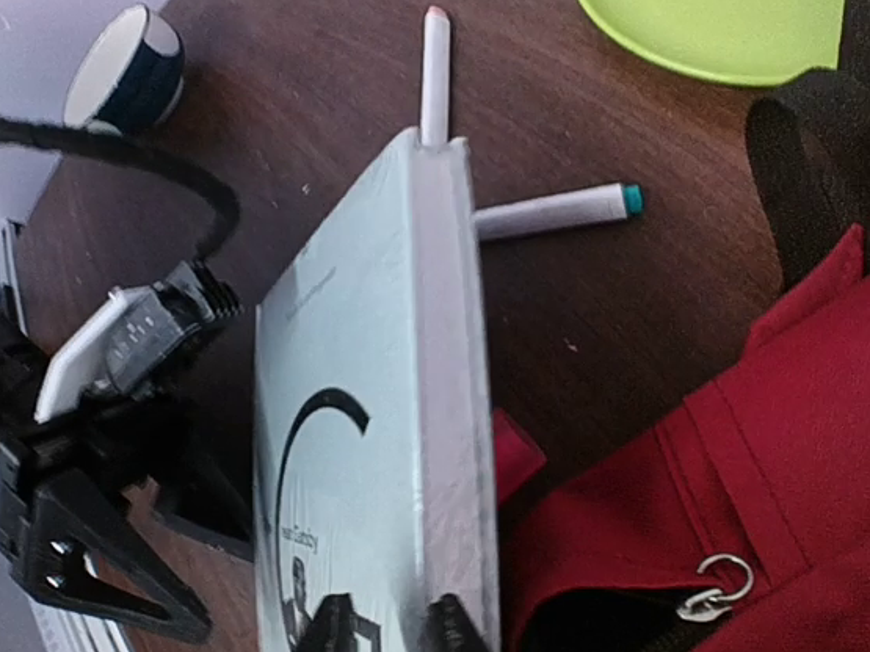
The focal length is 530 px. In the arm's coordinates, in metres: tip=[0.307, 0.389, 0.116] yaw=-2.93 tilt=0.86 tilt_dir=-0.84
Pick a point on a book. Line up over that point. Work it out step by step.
Book: at (372, 485)
Going straight down, the gripper lands at: (396, 614)
Gap right in the image ≈ -0.010 m
Gap up in the image ≈ 0.027 m
Image right, in the arm's axes = (cos(yaw), sin(yaw)) = (cos(-2.93), sin(-2.93)) = (-0.978, -0.210)
Image up, in the arm's axes = (-sin(yaw), cos(yaw)) = (0.210, -0.978)
Move = gap right · image right + gap up · image up = -0.010 · (-0.978, -0.210) + 0.027 · (0.210, -0.978) = (0.015, -0.024) m
New position = tip + move = (0.307, 0.389) + (0.015, -0.024) = (0.322, 0.365) m
Length of the move = √(0.015² + (-0.024)²) = 0.028 m
Lined up before the move (within 0.02 m)? 0.028 ≥ 0.02, so no
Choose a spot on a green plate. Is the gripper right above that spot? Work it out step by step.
Green plate: at (748, 22)
Going straight down, the gripper lands at: (396, 614)
Gap right in the image ≈ 0.129 m
Gap up in the image ≈ 0.195 m
Image right, in the arm's axes = (cos(yaw), sin(yaw)) = (cos(-2.93), sin(-2.93)) = (-0.978, -0.210)
Image up, in the arm's axes = (-sin(yaw), cos(yaw)) = (0.210, -0.978)
Move = gap right · image right + gap up · image up = 0.129 · (-0.978, -0.210) + 0.195 · (0.210, -0.978) = (-0.085, -0.218) m
New position = tip + move = (0.307, 0.389) + (-0.085, -0.218) = (0.222, 0.171) m
Length of the move = √((-0.085)² + (-0.218)²) = 0.234 m
Lined up (within 0.02 m)? 0.234 ≥ 0.02, so no
